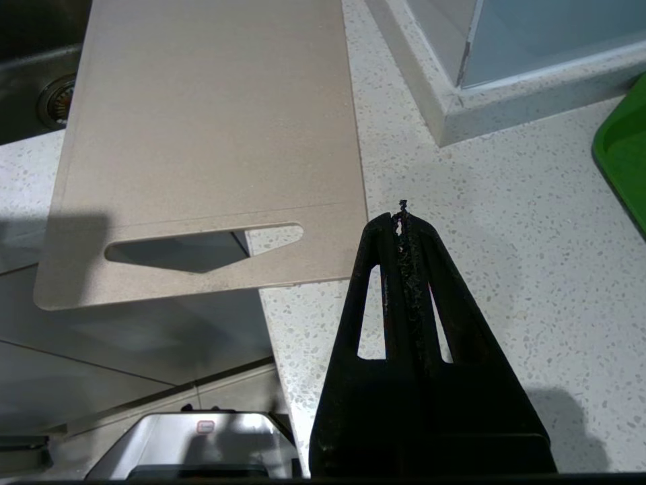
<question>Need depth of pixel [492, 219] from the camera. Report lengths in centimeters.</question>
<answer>Around 33.9 centimeters</answer>
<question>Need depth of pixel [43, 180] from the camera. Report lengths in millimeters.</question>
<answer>Around 390 millimeters</answer>
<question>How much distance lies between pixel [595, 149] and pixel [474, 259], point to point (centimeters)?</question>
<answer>Around 14.4 centimeters</answer>
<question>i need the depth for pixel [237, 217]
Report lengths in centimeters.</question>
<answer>Around 35.6 centimeters</answer>
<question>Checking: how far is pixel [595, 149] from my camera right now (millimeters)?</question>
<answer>Around 344 millimeters</answer>
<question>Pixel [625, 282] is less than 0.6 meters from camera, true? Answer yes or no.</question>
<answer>Yes</answer>
